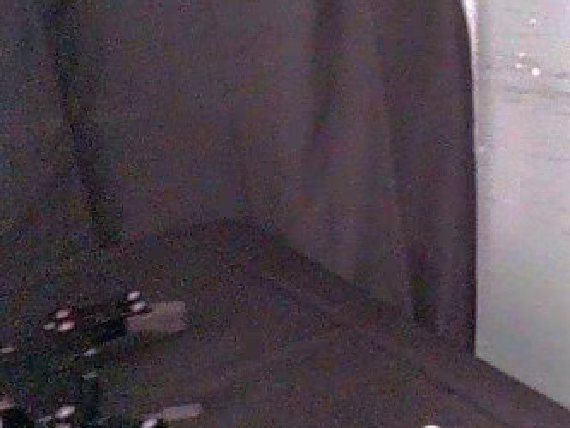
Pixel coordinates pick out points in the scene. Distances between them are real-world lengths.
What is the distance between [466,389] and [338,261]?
45.7 cm

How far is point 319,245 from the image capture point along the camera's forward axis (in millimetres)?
950

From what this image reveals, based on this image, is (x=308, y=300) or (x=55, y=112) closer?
(x=308, y=300)

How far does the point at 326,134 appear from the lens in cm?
89.7

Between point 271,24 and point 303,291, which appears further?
point 271,24

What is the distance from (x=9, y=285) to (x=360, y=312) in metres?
0.408

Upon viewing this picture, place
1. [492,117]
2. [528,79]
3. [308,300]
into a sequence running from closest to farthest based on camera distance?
[308,300], [528,79], [492,117]

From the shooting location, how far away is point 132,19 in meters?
0.801

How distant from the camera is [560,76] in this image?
0.757 meters

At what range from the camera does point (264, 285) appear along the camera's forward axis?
2.375ft

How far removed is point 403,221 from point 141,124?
372 mm

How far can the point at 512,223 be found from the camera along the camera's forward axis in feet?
2.892

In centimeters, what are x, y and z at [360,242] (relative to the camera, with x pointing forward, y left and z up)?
(95.3, -10.8, -4.0)

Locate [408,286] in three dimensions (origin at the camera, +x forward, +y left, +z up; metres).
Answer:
(0.975, -0.181, -0.107)

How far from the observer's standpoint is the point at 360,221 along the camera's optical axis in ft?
3.094

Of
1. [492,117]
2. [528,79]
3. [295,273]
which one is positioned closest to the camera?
[295,273]

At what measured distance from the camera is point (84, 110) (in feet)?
2.674

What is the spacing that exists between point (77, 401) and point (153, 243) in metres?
0.501

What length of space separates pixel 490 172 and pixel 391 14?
250 millimetres

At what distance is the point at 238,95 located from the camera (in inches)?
34.25

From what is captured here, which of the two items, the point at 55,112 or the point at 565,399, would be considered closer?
the point at 55,112

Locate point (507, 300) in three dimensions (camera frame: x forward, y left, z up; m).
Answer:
(0.927, -0.316, -0.123)

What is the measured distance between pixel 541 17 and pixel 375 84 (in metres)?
0.226
